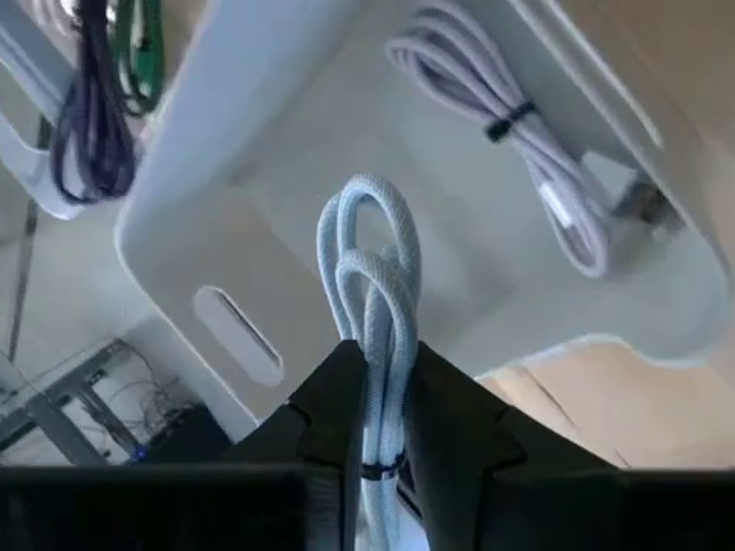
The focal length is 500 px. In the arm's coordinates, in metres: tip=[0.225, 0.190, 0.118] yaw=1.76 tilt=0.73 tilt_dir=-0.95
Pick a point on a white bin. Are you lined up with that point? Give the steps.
White bin: at (294, 114)
Where the gripper would land, going straight down: (556, 204)
Error right in the picture ≈ -0.119 m
Error up in the picture ≈ 0.010 m
Picture right, in the arm's axes = (cos(yaw), sin(yaw)) = (cos(1.76), sin(1.76)) = (-0.188, 0.982)
Picture up, in the arm's axes = (-sin(yaw), cos(yaw)) = (-0.982, -0.188)
Move = error right × picture right + error up × picture up = -0.119 × (-0.188, 0.982) + 0.010 × (-0.982, -0.188) = (0.013, -0.119) m
New position = tip + move = (0.225, 0.190) + (0.013, -0.119) = (0.238, 0.071) m
Distance to move = √(0.013² + (-0.119)²) = 0.120 m
Lined up (within 0.02 m)? 0.120 ≥ 0.02, so no
